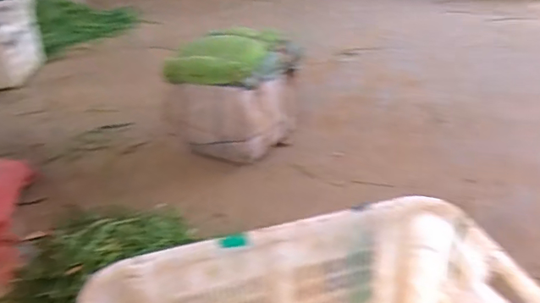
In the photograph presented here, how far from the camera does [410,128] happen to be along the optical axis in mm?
1839

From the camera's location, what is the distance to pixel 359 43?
263.7 centimetres

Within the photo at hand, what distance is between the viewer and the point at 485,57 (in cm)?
231.0

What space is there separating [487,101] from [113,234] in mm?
1435

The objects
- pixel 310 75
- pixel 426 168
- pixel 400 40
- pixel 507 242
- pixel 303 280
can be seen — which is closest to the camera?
pixel 303 280

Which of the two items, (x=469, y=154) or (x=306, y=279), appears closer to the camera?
(x=306, y=279)

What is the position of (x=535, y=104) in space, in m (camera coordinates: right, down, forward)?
(0.964, -0.171, 1.817)

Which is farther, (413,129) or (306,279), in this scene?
(413,129)

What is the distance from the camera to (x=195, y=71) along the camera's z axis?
1642 millimetres

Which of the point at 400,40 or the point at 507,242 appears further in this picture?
the point at 400,40

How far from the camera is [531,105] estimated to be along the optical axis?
181.7 cm

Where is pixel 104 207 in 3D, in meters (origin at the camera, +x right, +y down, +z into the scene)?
(-0.558, 0.190, 1.687)

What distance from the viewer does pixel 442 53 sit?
8.121ft

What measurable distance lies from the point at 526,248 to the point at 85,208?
1.32 meters

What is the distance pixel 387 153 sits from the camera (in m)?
1.69

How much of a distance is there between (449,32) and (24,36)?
7.148 feet

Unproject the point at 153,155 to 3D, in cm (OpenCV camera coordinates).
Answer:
(-42.8, 1.4, 184.0)

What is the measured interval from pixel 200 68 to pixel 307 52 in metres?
0.98

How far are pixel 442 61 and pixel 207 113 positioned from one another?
126.7 centimetres

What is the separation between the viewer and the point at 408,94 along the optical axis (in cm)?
208.8

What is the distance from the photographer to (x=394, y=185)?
5.101 feet

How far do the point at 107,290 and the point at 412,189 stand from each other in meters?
1.01

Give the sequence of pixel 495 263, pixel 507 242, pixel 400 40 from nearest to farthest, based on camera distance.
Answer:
pixel 495 263 < pixel 507 242 < pixel 400 40
